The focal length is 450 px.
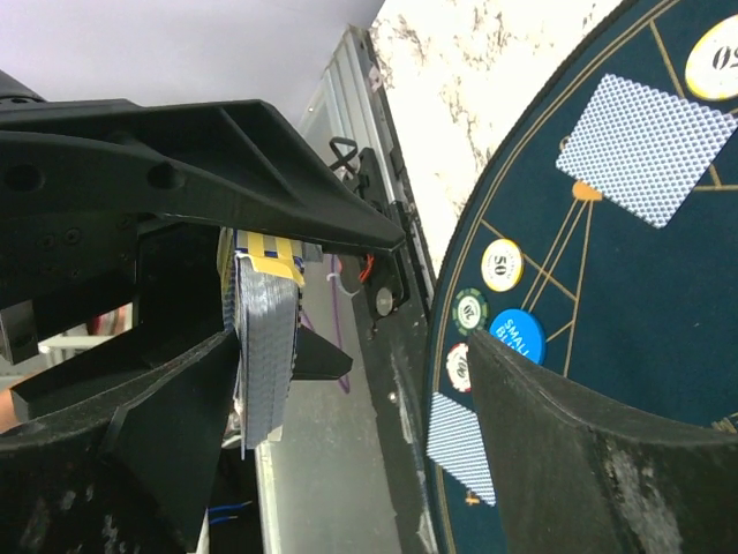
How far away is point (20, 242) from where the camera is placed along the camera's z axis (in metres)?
0.130

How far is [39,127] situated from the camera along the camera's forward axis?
0.112 meters

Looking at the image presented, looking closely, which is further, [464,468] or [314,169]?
[464,468]

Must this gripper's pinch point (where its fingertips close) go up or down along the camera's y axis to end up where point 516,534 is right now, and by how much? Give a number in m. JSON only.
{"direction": "down", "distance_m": 0.037}

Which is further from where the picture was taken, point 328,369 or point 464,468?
point 464,468

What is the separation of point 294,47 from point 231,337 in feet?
1.931

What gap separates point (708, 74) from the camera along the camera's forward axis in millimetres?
232

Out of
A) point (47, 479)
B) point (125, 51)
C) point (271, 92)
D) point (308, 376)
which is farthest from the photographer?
point (271, 92)

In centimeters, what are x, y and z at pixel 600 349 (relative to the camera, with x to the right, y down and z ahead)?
(14.2, 4.3, 28.0)

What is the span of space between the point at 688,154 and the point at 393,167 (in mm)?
309

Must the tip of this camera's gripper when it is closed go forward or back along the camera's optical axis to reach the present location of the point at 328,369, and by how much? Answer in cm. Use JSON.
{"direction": "forward", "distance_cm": 4.8}

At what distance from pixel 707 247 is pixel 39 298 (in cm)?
30.1

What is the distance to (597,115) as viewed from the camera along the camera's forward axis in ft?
0.939

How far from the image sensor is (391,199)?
19.84 inches

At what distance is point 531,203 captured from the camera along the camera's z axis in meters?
0.330

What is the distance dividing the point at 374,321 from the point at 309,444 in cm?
25.7

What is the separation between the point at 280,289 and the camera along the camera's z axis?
12.2 centimetres

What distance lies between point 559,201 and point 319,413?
1.481ft

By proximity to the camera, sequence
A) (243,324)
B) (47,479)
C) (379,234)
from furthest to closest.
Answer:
(379,234)
(243,324)
(47,479)

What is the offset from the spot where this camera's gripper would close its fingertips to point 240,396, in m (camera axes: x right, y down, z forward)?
(-0.034, 0.015, -0.013)

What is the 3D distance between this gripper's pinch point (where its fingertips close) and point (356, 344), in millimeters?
404

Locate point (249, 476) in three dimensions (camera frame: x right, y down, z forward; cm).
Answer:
(-28.3, 45.0, 103.4)

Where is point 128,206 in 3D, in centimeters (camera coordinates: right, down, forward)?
(-6.9, -2.1, 12.6)

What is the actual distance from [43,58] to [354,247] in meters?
0.615

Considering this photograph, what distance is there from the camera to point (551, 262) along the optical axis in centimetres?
31.3

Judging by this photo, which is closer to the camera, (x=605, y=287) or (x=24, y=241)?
(x=24, y=241)

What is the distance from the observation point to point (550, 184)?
1.035 ft
